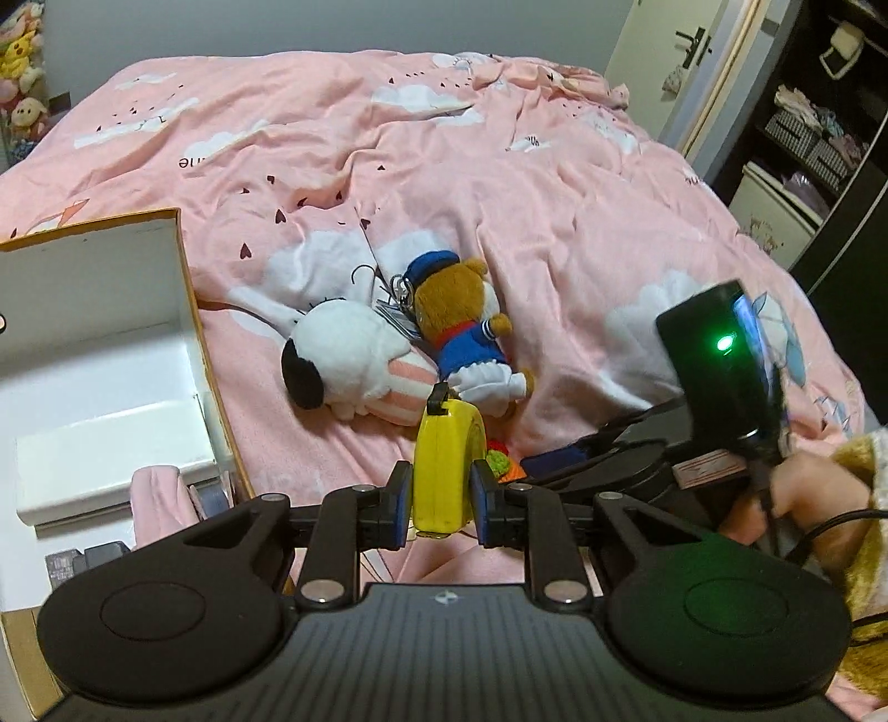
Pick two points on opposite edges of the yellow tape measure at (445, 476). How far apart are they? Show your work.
Actual size ~ 5.5 cm
Edges: (436, 537), (459, 397)
Size in pixels = sqrt((459 - 436)**2 + (537 - 397)**2) = 142 px
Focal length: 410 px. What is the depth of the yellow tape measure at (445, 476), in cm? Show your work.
Distance from the camera = focal length * actual size / size in pixels = 410 * 5.5 / 142 = 15.9 cm
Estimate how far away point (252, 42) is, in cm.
126.3
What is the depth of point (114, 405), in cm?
24.1
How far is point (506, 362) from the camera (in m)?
0.292
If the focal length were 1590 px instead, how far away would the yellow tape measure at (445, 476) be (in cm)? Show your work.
Distance from the camera = focal length * actual size / size in pixels = 1590 * 5.5 / 142 = 61.6 cm
